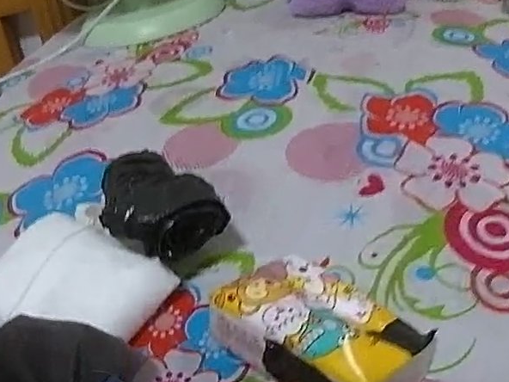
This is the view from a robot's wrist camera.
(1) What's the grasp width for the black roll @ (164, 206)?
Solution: Approximately 0.042 metres
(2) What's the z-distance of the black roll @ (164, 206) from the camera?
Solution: Approximately 0.220 metres
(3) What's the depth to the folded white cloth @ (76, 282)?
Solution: Approximately 0.219 metres
